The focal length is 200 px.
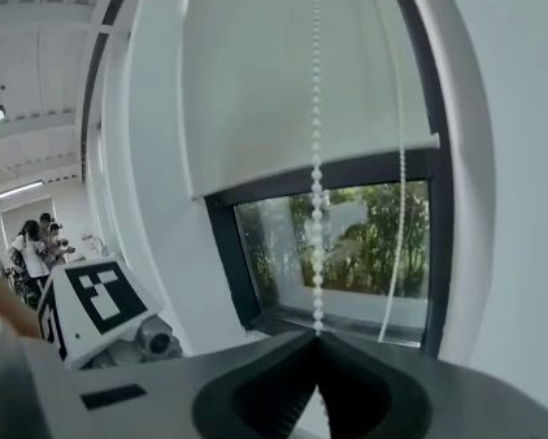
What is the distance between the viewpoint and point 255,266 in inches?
35.44

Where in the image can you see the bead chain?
[317,163]

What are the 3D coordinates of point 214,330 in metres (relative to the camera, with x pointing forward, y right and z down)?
(0.745, -0.260, 0.446)

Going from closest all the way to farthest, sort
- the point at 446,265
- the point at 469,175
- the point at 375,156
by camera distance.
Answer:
the point at 469,175 < the point at 446,265 < the point at 375,156

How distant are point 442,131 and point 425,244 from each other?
1.168ft

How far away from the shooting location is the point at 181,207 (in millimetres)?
705

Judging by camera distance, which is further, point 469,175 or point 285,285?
point 285,285

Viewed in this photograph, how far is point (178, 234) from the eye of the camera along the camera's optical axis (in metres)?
0.69

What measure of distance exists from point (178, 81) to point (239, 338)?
1092mm

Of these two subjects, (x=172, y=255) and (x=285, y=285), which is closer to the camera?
(x=172, y=255)

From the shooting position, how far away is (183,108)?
2.328 feet

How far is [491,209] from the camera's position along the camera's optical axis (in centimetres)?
9.4

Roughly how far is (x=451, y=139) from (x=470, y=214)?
0.547 ft

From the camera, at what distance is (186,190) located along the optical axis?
719 millimetres

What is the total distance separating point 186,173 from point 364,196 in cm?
62.8

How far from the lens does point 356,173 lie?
1.363 ft

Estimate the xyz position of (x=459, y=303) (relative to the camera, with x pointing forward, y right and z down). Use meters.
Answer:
(0.186, 0.261, 0.120)

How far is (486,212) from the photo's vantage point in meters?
0.10
